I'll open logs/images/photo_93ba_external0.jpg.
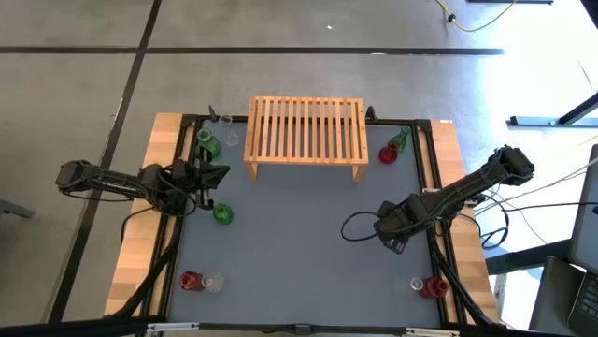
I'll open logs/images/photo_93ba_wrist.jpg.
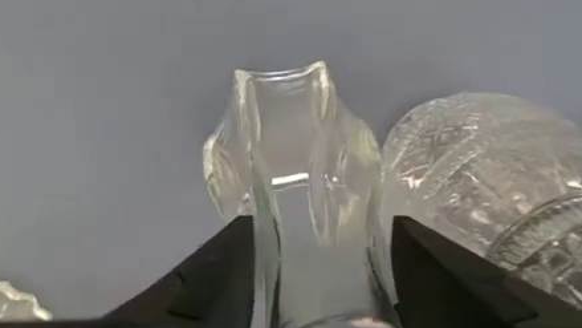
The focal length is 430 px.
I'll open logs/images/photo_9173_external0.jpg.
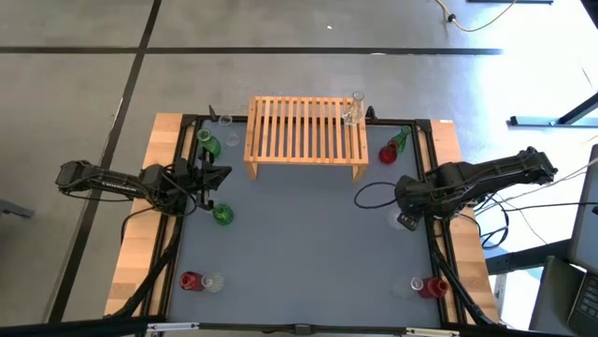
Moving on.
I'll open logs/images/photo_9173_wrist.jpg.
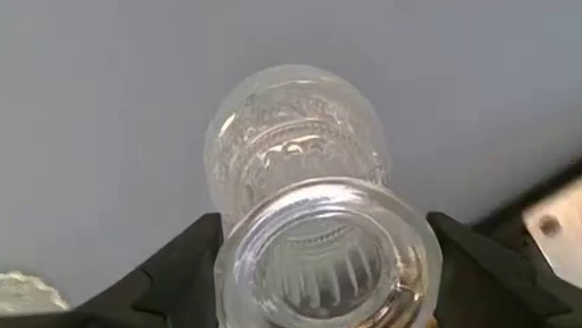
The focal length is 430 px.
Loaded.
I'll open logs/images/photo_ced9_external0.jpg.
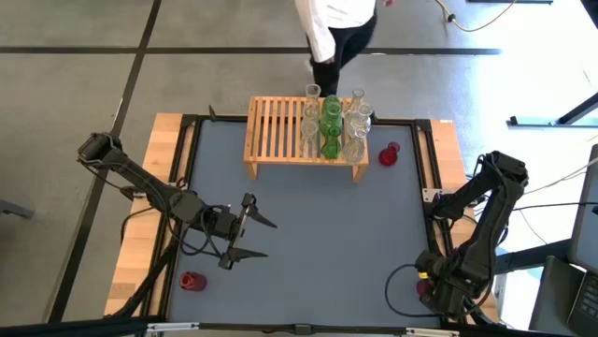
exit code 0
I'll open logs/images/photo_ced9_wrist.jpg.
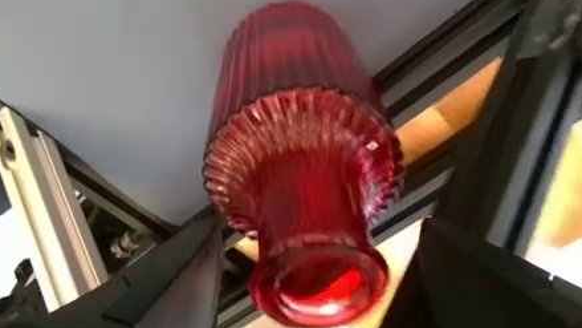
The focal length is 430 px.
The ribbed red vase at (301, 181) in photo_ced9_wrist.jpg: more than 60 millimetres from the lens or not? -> yes
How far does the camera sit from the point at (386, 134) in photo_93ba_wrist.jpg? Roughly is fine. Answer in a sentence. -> Measured from the camera, the point at (386, 134) in photo_93ba_wrist.jpg is 185 millimetres away.
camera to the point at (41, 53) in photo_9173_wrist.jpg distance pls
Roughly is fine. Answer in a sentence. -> Seen from the camera, the point at (41, 53) in photo_9173_wrist.jpg lies at a depth of 223 millimetres.
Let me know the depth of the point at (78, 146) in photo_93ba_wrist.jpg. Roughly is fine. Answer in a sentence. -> The point at (78, 146) in photo_93ba_wrist.jpg appears at a camera distance of 170 millimetres.
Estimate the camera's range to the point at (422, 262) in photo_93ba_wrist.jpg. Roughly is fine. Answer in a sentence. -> Measured from the camera, the point at (422, 262) in photo_93ba_wrist.jpg is 90 millimetres away.
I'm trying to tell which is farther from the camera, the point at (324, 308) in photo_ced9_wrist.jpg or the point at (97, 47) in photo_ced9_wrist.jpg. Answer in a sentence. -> Of the point at (324, 308) in photo_ced9_wrist.jpg and the point at (97, 47) in photo_ced9_wrist.jpg, the camera is farther from the point at (97, 47) in photo_ced9_wrist.jpg.
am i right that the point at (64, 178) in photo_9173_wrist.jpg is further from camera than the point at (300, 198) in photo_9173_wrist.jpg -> yes
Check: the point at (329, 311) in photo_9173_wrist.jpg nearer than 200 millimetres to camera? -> yes
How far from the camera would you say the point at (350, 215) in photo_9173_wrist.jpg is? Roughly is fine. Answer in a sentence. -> Seen from the camera, the point at (350, 215) in photo_9173_wrist.jpg lies at a depth of 95 millimetres.
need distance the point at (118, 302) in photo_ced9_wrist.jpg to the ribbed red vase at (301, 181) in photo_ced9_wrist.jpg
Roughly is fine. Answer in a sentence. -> In the real scene, the point at (118, 302) in photo_ced9_wrist.jpg and the ribbed red vase at (301, 181) in photo_ced9_wrist.jpg are separated by 55 millimetres, point to point.
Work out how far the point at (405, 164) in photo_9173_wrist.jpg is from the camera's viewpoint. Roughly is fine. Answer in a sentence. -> Measured from the camera, the point at (405, 164) in photo_9173_wrist.jpg is 236 millimetres away.
